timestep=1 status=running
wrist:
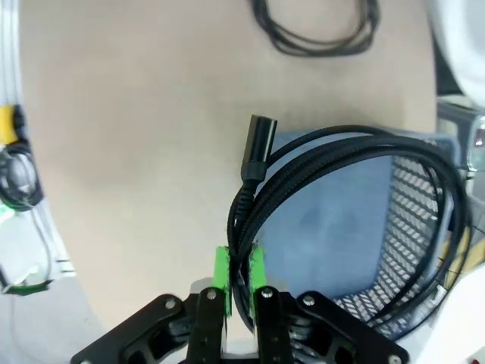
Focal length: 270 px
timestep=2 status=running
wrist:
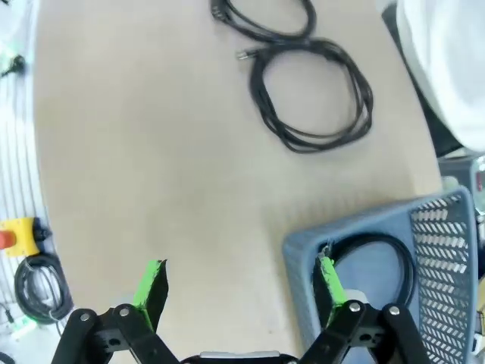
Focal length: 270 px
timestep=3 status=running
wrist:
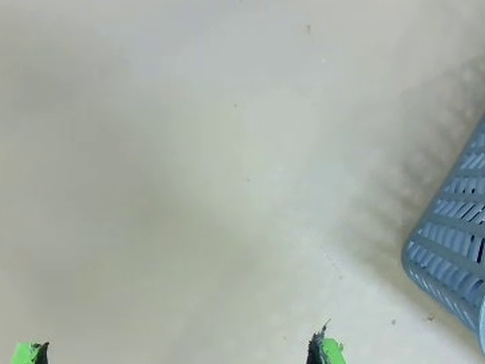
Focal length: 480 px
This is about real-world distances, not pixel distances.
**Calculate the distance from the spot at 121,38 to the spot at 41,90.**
about 2.3 inches

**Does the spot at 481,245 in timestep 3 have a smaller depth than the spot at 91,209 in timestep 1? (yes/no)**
yes

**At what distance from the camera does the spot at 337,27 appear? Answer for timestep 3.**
about 11.1 inches

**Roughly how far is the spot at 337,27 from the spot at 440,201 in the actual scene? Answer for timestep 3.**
about 4.7 inches

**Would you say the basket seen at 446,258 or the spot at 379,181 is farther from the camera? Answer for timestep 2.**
the spot at 379,181

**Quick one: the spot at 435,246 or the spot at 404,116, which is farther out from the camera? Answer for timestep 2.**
the spot at 404,116

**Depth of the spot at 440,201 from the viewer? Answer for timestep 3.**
about 10.8 inches

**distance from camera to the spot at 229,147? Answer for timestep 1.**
about 13.0 inches

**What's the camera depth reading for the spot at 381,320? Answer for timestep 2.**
about 3.4 inches

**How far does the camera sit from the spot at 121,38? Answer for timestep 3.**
about 11.0 inches

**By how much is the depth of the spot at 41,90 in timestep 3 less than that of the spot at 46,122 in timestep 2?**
1.9 inches

